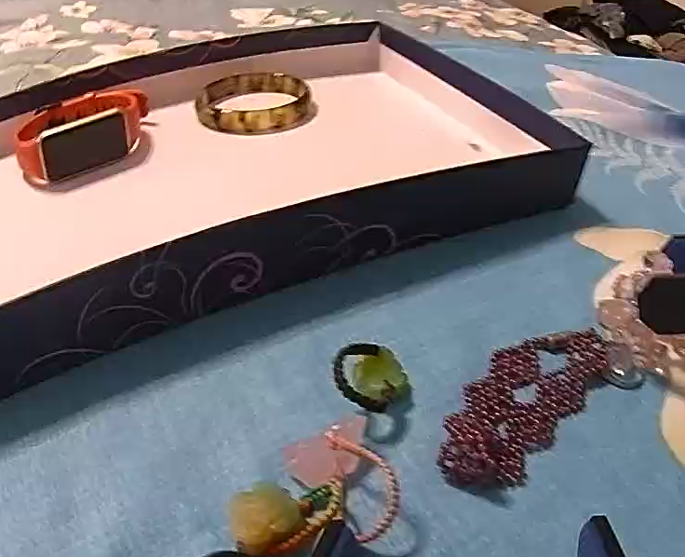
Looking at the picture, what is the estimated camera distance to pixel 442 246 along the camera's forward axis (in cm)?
20.9

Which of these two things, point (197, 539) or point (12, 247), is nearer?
point (197, 539)

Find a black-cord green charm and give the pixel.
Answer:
(373, 374)

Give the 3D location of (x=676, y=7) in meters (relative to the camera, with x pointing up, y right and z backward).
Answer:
(0.886, 0.938, -1.400)

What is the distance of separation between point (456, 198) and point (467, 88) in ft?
0.38

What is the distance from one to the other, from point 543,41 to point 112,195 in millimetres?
750

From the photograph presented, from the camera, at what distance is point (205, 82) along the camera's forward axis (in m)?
0.31

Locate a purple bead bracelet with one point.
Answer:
[517, 407]

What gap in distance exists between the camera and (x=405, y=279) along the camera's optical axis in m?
0.19

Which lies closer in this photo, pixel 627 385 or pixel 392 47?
pixel 627 385

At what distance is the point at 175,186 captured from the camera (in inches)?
9.28

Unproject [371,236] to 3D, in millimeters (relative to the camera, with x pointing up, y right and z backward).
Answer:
(14, 10, -193)

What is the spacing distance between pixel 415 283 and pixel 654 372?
0.282 feet

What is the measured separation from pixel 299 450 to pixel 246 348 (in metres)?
0.04

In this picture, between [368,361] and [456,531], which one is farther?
[368,361]

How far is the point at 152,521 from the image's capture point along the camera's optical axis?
12.4 centimetres

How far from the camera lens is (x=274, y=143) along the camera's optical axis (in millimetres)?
266

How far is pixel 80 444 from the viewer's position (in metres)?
0.14

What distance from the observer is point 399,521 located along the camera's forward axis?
126 mm
